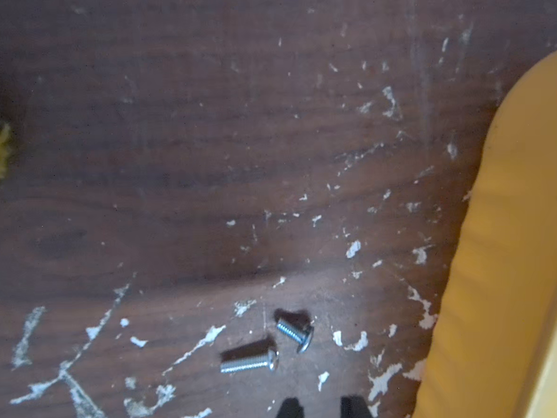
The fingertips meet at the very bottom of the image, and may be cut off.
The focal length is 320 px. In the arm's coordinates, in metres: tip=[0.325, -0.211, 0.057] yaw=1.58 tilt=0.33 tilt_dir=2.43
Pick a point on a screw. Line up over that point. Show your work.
Screw: at (268, 360)
Spot straight below the gripper: (298, 345)
Error right in the image ≈ -0.011 m
Error up in the image ≈ -0.009 m
Image right, in the arm's axes = (cos(yaw), sin(yaw)) = (cos(1.58), sin(1.58)) = (-0.009, 1.000)
Image up, in the arm's axes = (-sin(yaw), cos(yaw)) = (-1.000, -0.009)
Move = error right × image right + error up × image up = -0.011 × (-0.009, 1.000) + (-0.009) × (-1.000, -0.009) = (0.009, -0.011) m
New position = tip + move = (0.325, -0.211) + (0.009, -0.011) = (0.334, -0.222) m
Length of the move = √(0.009² + (-0.011)²) = 0.014 m
Lined up already (within 0.02 m)? 0.014 < 0.02, so yes
